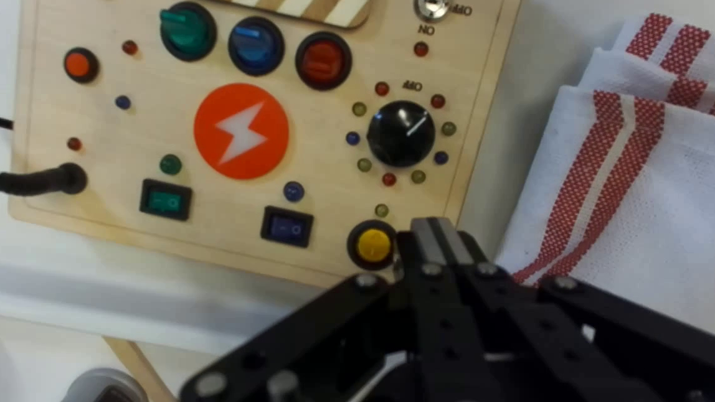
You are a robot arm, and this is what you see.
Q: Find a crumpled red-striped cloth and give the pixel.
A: (643, 180)
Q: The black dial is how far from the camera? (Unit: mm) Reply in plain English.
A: Measured from the camera, the black dial is 177mm away.
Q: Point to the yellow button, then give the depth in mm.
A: (374, 246), 195mm
